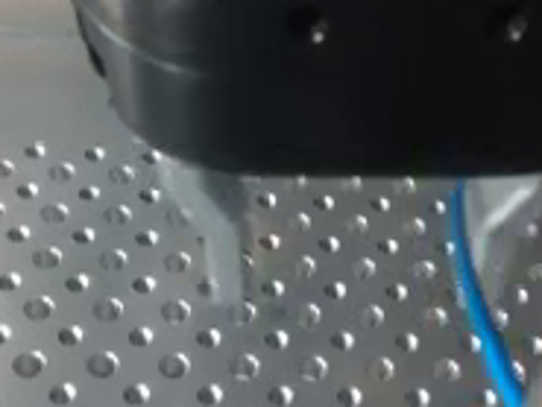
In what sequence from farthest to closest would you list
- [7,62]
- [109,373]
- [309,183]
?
[7,62], [309,183], [109,373]

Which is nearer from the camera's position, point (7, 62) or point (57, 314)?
point (57, 314)

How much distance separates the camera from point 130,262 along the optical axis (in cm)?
27.9

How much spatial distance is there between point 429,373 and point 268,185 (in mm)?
90

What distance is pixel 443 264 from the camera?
11.46 inches

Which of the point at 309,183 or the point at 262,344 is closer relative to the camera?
the point at 262,344

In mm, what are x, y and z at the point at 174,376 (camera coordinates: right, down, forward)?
(-28, 49, 252)

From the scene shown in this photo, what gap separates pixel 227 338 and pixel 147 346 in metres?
0.023

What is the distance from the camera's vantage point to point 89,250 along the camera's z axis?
0.924 feet

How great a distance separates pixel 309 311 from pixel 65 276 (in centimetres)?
7.5

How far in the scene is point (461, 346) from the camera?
270mm

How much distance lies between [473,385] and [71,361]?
0.116 m

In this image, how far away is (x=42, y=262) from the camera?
28.0 cm

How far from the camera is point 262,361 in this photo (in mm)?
257

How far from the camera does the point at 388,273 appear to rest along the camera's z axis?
0.939ft

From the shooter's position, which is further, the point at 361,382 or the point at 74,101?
the point at 74,101

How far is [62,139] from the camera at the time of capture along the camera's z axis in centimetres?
31.8

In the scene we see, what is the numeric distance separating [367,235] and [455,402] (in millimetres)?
68

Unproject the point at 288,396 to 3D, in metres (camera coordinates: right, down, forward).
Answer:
(0.005, 0.055, 0.251)

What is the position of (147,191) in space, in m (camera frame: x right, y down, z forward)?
(-0.042, -0.004, 0.304)

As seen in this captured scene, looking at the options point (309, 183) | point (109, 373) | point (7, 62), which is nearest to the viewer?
point (109, 373)

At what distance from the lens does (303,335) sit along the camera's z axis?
0.871 ft

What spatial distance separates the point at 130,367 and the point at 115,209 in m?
0.064
